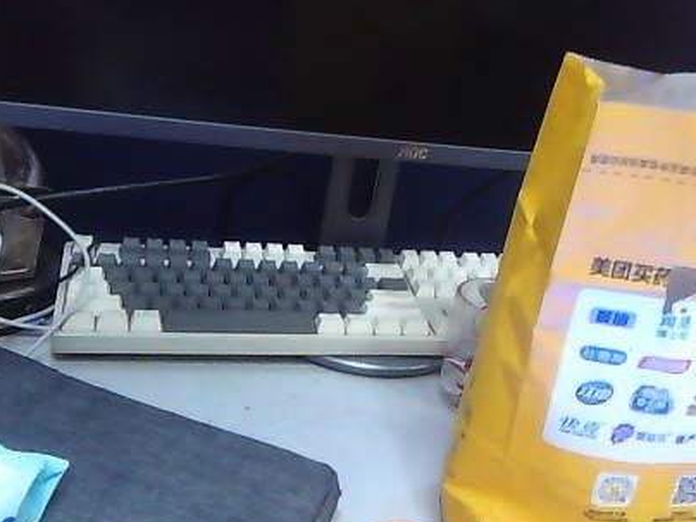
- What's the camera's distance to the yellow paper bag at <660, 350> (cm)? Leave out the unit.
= 34.6
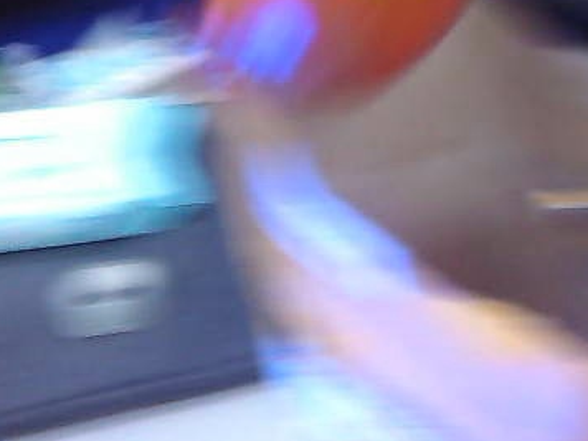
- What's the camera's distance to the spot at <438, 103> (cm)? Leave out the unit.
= 24.2
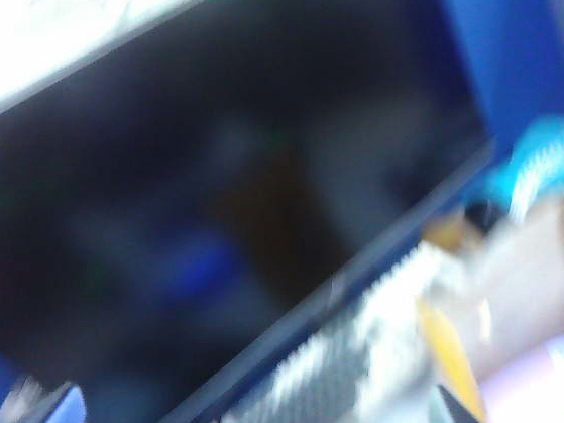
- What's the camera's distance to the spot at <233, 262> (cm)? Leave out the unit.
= 49.5
